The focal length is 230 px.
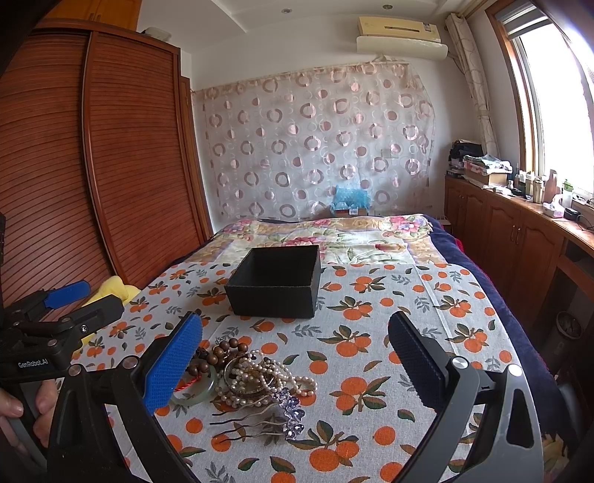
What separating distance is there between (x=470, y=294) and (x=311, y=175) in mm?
1969

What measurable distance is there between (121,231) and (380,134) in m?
2.085

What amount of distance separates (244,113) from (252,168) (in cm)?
58.4

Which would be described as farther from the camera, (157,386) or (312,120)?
(312,120)

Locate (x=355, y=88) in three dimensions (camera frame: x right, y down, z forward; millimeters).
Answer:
(546, -1471, 1654)

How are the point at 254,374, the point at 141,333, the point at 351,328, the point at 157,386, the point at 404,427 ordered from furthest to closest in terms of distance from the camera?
the point at 141,333 > the point at 351,328 > the point at 254,374 > the point at 404,427 > the point at 157,386

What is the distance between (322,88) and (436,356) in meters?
2.247

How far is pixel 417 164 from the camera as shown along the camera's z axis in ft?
5.931

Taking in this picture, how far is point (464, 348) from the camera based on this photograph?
20.9cm

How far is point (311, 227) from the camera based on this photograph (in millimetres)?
1488

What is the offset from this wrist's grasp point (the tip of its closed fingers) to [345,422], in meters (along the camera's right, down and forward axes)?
(0.046, 0.129, 0.041)

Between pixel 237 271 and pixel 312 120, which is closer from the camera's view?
pixel 237 271

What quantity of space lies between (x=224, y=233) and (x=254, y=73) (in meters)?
1.660

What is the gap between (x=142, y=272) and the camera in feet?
3.070

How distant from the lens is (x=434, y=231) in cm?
118.7

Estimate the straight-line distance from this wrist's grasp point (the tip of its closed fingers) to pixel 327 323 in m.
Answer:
0.192

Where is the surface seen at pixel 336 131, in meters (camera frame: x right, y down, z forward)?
(0.376, -1.093, 1.876)

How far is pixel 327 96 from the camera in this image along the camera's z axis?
173.6cm

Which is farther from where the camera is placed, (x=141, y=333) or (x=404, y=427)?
(x=141, y=333)

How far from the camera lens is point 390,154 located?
1.845 m

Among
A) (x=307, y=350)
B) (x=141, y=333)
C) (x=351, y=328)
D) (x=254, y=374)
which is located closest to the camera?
(x=254, y=374)

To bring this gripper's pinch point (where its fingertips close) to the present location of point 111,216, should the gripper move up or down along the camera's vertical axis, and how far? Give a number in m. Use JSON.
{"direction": "up", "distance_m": 0.186}

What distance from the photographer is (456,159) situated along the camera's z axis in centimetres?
159.0

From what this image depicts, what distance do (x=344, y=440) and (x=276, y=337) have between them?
167 mm

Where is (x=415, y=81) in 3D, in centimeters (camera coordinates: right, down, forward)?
(111.7, -157.9, 147.4)

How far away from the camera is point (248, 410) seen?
0.193 meters

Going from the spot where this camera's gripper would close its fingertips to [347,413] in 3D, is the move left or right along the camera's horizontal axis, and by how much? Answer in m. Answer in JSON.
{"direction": "right", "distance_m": 0.050}
